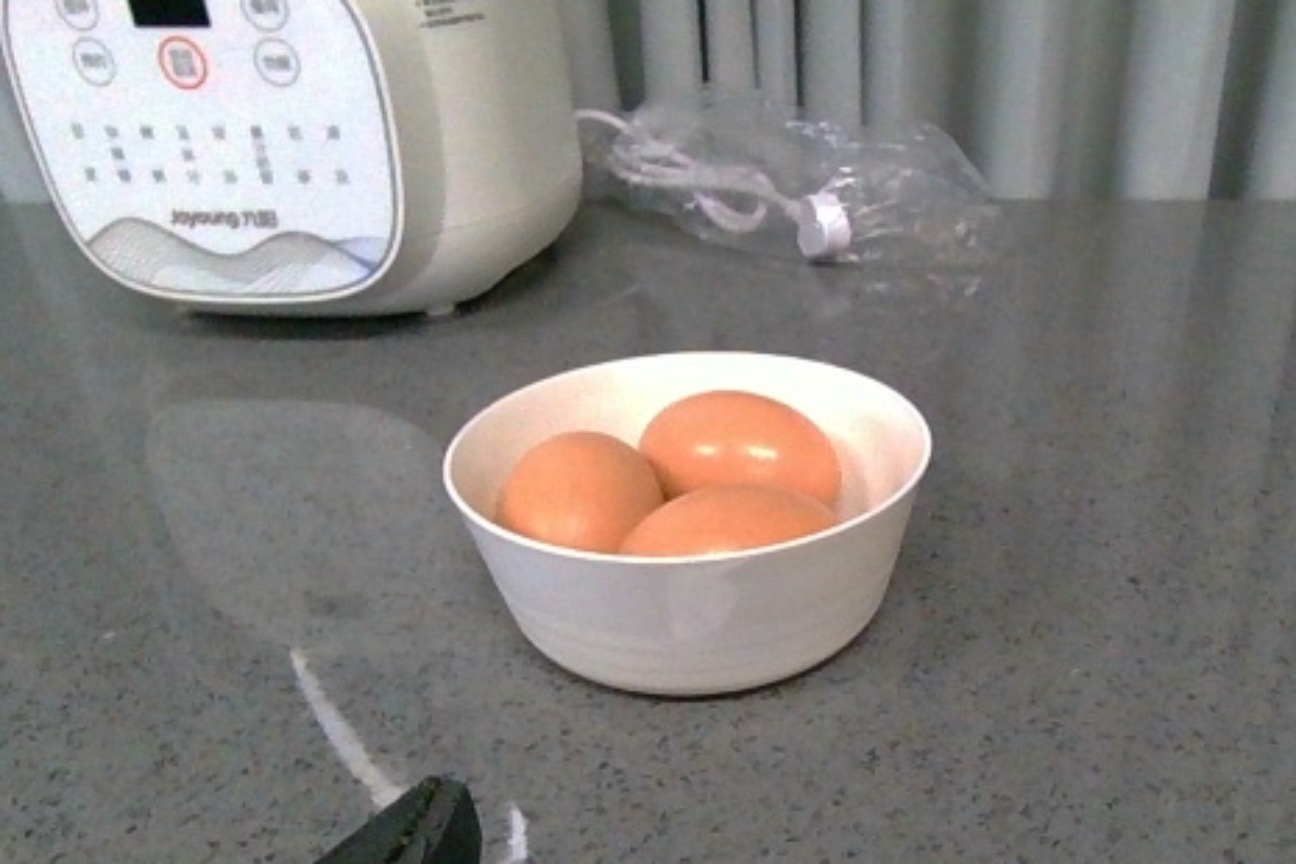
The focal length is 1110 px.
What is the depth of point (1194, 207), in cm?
67.1
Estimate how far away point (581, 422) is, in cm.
30.6
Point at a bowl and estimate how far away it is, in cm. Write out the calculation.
Pixel: (723, 622)
Edge pixels: (466, 523), (904, 523)
Span in the image = 904 − 466 = 438 px
Real span ≈ 9.6 cm
Distance from the camera = focal length × real span ÷ span in the image = 1110 × 9.6 ÷ 438 = 24.3 cm
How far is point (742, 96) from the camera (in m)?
0.640
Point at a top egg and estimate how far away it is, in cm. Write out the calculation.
Pixel: (723, 436)
Edge pixels: (642, 438), (834, 452)
Span in the image = √((834 − 642)² + (452 − 438)²) = 193 px
Real span ≈ 5.2 cm
Distance from the camera = focal length × real span ÷ span in the image = 1110 × 5.2 ÷ 193 = 29.9 cm
